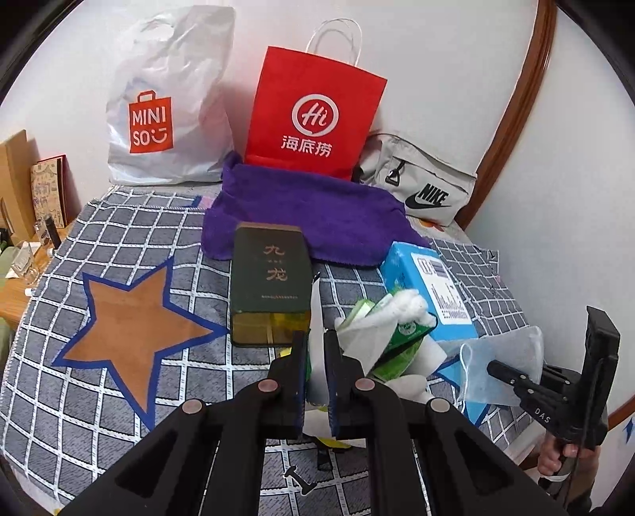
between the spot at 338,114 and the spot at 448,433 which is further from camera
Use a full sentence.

Ranking the spot at 338,114 and the spot at 448,433 by depth, the farther comes out as the spot at 338,114.

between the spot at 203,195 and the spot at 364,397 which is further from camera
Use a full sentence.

Ranking the spot at 203,195 and the spot at 364,397 by depth, the farther comes out as the spot at 203,195.

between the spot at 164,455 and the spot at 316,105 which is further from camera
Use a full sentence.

Ranking the spot at 164,455 and the spot at 316,105 by depth, the farther comes out as the spot at 316,105.

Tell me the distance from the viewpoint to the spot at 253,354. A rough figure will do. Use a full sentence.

From the lens, the spot at 253,354 is about 9 inches away.

